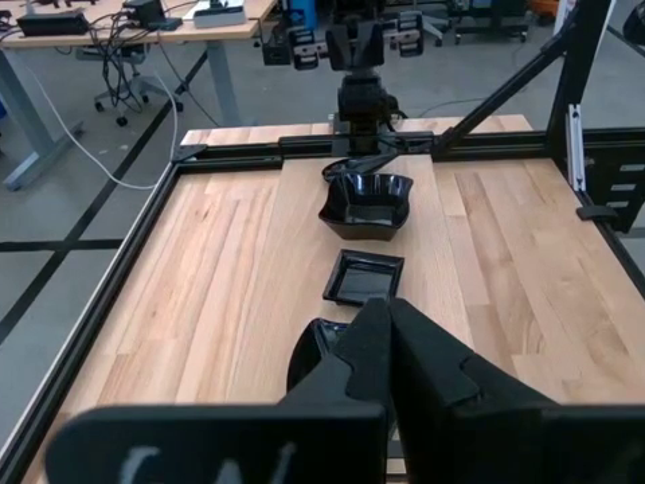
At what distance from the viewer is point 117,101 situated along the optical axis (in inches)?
123.28

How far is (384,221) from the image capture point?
0.427 meters

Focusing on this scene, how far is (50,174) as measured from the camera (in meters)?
2.629

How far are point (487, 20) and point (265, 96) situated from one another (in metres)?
2.005

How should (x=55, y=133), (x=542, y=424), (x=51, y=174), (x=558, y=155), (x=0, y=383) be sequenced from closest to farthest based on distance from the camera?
(x=542, y=424) → (x=558, y=155) → (x=0, y=383) → (x=51, y=174) → (x=55, y=133)

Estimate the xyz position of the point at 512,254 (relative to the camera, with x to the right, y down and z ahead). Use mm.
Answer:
(280, 19, 622)

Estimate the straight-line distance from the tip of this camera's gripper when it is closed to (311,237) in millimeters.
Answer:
360

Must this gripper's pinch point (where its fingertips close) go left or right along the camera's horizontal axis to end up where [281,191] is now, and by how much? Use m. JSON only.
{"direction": "left", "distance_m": 0.066}

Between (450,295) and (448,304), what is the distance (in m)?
0.012

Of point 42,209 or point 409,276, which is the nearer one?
point 409,276

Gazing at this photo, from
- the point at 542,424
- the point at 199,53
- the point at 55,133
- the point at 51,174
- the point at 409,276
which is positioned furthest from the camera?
the point at 199,53

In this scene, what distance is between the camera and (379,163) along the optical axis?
0.530 m

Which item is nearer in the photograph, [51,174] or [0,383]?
[0,383]

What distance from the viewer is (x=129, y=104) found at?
3245 mm

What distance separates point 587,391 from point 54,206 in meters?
2.588

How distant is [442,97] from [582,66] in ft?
7.653

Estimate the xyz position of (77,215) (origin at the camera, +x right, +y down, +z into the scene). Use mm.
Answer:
(-1246, -133, 2291)

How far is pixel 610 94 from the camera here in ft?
8.838

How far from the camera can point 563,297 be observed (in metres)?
0.555

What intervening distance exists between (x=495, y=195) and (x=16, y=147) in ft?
10.491

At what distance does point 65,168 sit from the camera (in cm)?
266.9

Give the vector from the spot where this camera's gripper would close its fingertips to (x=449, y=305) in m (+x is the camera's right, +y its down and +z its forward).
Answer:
(0.096, 0.037, 0.271)

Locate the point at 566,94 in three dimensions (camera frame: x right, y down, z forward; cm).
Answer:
(42.4, -25.6, 72.8)

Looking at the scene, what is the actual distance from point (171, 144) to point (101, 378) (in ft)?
7.992

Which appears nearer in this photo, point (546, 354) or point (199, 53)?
point (546, 354)

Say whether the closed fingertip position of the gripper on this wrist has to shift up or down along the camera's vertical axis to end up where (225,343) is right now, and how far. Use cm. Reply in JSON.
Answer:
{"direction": "down", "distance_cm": 10.8}

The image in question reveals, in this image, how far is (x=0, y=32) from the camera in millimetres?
2027
